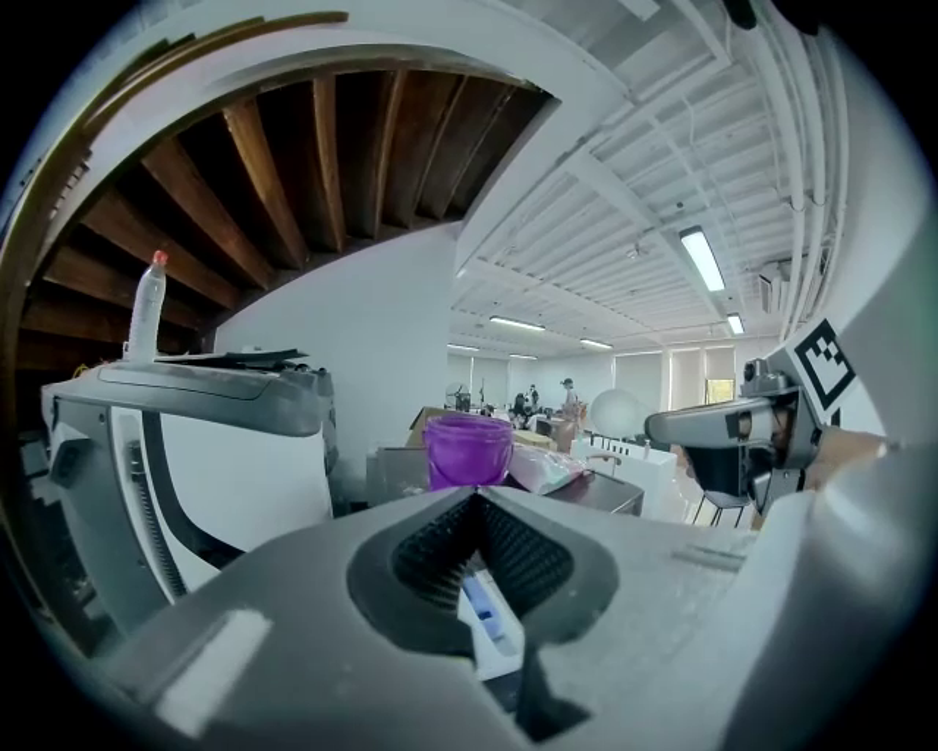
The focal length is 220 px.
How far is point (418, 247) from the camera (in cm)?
155.4
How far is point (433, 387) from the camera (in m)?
1.700
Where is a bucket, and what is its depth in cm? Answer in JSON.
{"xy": [466, 449], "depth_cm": 33.8}
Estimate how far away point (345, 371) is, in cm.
138.4
